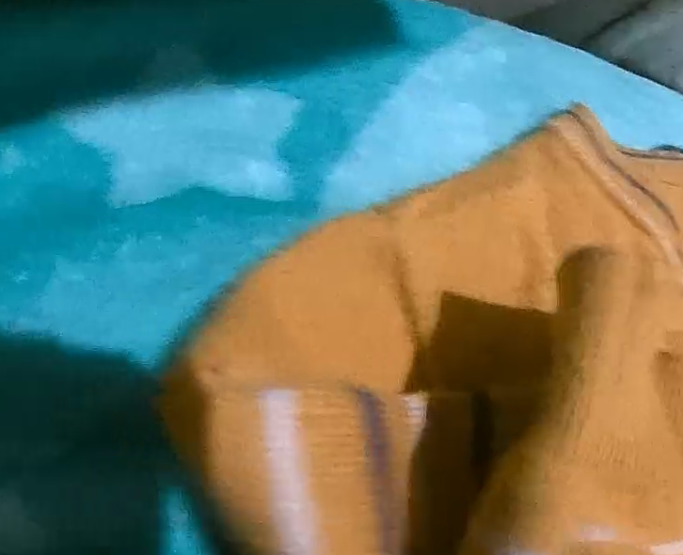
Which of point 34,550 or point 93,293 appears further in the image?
point 93,293

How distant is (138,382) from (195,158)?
54 mm

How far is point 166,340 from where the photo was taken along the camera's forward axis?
0.12 m

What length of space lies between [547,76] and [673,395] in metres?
0.13

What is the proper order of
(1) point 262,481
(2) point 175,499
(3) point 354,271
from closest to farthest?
(1) point 262,481 < (2) point 175,499 < (3) point 354,271

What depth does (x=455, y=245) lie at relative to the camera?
143 mm

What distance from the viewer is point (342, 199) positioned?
0.488 ft

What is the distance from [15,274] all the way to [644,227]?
0.18 meters

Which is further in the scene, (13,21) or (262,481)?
(13,21)

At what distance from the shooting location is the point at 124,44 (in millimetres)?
130

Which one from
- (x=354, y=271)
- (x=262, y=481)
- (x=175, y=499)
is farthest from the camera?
(x=354, y=271)

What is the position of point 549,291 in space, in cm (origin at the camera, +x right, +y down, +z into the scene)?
(5.6, 0.3, 15.1)

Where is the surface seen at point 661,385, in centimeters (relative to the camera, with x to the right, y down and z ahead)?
(9.1, 2.9, 14.5)

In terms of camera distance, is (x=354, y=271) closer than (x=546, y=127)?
Yes

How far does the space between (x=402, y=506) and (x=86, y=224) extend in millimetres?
87

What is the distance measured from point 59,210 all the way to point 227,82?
5.4 centimetres

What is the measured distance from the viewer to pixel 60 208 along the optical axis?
0.12 metres

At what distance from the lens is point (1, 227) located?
0.11 meters

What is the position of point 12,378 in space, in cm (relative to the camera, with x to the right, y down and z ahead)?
(-6.6, 1.7, 10.1)

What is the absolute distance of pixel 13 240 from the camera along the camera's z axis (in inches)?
4.30

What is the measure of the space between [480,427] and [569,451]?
0.089ft

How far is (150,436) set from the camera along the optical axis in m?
0.11

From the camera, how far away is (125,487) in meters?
0.10
